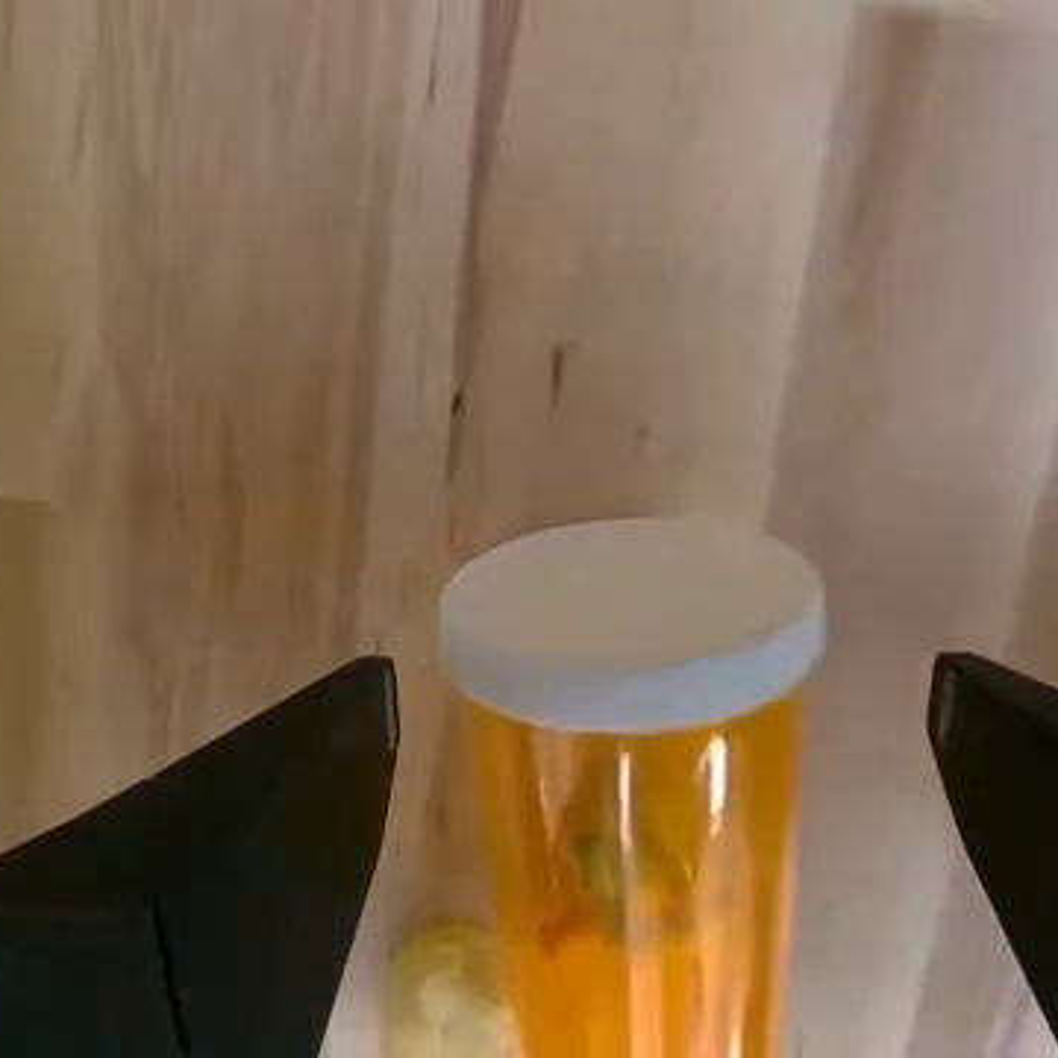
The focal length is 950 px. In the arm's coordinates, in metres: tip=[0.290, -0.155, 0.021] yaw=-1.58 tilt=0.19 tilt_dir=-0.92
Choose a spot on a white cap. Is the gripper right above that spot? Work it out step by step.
White cap: at (633, 612)
Spot straight below the gripper: (679, 687)
Gap right in the picture: about -0.005 m
Gap up in the picture: about 0.008 m
Picture right, in the arm's axes = (cos(yaw), sin(yaw)) = (cos(-1.58), sin(-1.58)) = (-0.009, -1.000)
Picture up, in the arm's axes = (-sin(yaw), cos(yaw)) = (1.000, -0.009)
Move = gap right * picture right + gap up * picture up = -0.005 * (-0.009, -1.000) + 0.008 * (1.000, -0.009) = (0.008, 0.005) m
Goal = tip + move = (0.290, -0.155) + (0.008, 0.005) = (0.298, -0.150) m
Distance to move = sqrt(0.008^2 + 0.005^2) = 0.009 m
Lined up (within 0.02 m)? 0.009 < 0.02, so yes
